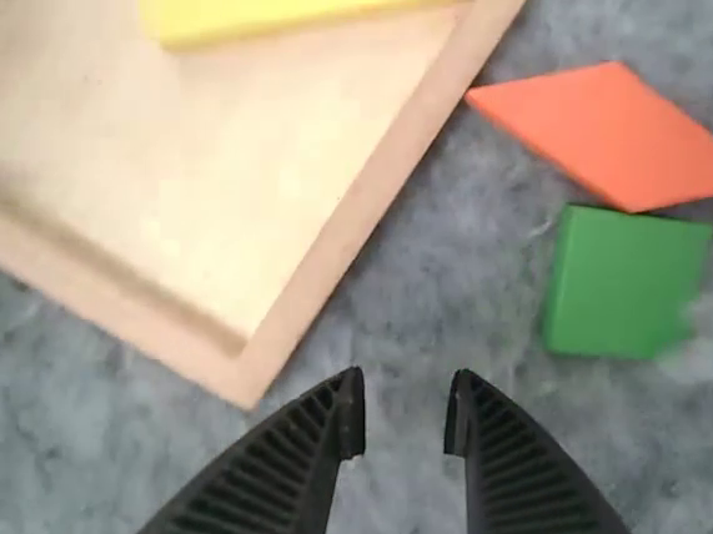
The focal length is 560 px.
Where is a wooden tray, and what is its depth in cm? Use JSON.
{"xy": [363, 225], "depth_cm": 13.6}
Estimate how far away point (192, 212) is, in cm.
13.4
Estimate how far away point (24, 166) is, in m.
0.130
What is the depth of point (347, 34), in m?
0.131
